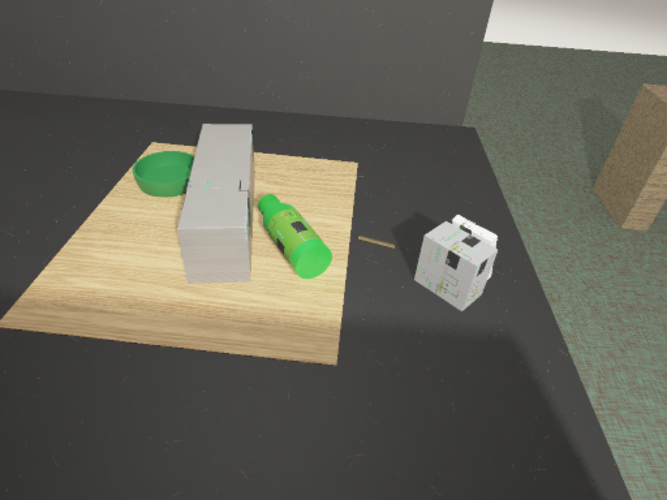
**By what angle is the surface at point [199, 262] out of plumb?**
0 deg

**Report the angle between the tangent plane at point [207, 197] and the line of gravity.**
90 deg

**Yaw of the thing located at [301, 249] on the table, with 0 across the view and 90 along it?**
60 deg

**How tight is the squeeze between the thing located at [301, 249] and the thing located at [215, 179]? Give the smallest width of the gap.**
0.7cm

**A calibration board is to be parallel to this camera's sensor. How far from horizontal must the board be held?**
51 deg

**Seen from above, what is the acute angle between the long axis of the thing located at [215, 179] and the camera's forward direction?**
9 deg

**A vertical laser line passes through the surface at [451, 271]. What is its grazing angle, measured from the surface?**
0 deg

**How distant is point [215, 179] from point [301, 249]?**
14.2cm

